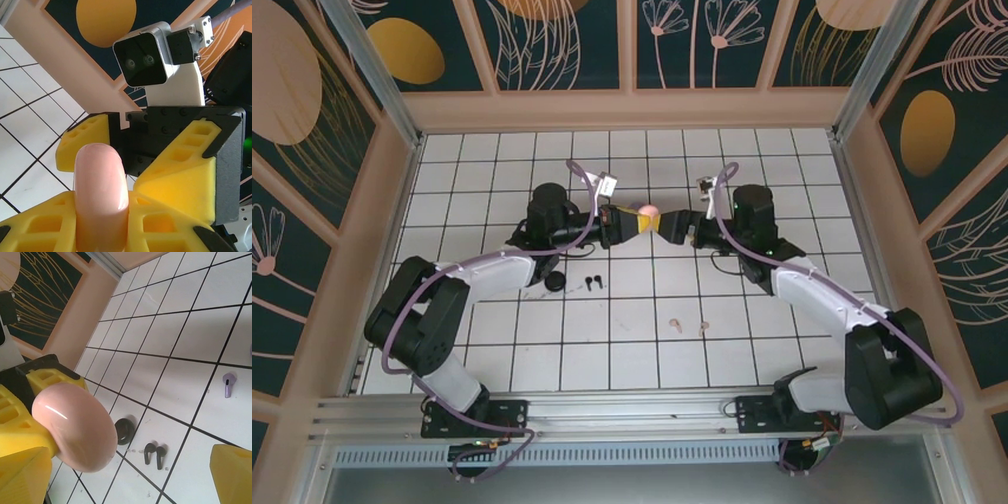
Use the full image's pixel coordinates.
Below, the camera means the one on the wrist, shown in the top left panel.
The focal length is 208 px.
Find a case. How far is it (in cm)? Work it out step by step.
Pixel: (100, 189)
Edges: (74, 197), (128, 197)
Size in the image = 128 - 74 = 54 px
True size ≈ 1.9 cm
Depth = focal length · true size / size in the image = 208 · 1.9 / 54 = 7.3 cm
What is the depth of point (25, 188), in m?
0.32
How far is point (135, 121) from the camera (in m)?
0.20
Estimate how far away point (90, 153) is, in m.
0.08
